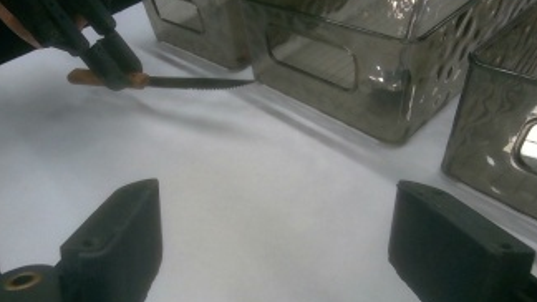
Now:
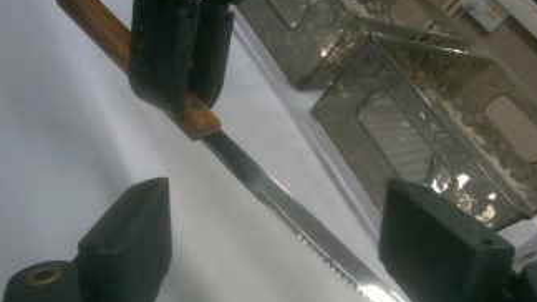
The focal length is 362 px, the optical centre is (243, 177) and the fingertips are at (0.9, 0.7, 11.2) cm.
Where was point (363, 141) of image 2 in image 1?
[296, 76]
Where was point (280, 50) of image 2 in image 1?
[212, 51]
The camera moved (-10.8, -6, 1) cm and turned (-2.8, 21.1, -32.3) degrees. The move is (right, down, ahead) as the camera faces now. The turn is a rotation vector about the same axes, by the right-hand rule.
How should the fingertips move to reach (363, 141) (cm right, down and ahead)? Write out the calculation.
Same point in image 1: (296, 76)
Lens distortion: small
Corrected for the turn = (296, 76) rotated by (2.8, -21.1, 32.3) degrees = (219, 66)
Disparity in x = 219 - 363 = -144 px
Pixels from centre = 219 - 243 = -24 px
Depth = (focal length * move right - pixels from centre * move ahead) / disparity = (362 * (-10.8) - (-24) * 1) / (-144) = (-3909.6 - (-24)) / (-144) = -3885.6 / (-144) = 27.0 cm
Right of the camera = (x - centre x) * depth / focal length = (363 - 243) * 27.0 / 362 = 9.0 cm
Down from the camera = (y - centre y) * depth / focal length = (141 - 177) * 27.0 / 362 = -2.7 cm
From the fingertips = (right, down, depth) - fingertips = (9.0, -2.7, 27.0) - (0.9, 0.7, 11.2) = (8.1, -3.4, 15.8) cm
Would the fingertips close on that exact spot? no
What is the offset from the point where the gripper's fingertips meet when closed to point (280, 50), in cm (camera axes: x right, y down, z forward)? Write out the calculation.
Same point in image 1: (212, 51)
Lens distortion: small
Corrected for the turn = (212, 51) rotated by (2.8, -21.1, 32.3) degrees = (161, -13)
Disparity in x = 161 - 280 = -119 px
Pixels from centre = 161 - 243 = -82 px
Depth = (focal length * move right - pixels from centre * move ahead) / disparity = (362 * (-10.8) - (-82) * 1) / (-119) = (-3909.6 - (-82)) / (-119) = -3827.6 / (-119) = 32.2 cm
Right of the camera ≈ 3.4 cm
Down from the camera ≈ -11.4 cm
From the fingertips = (right, down, depth) - fingertips = (3.4, -11.4, 32.2) - (0.9, 0.7, 11.2) = (2.5, -12.1, 21.0) cm
Would the fingertips close on that exact spot? no
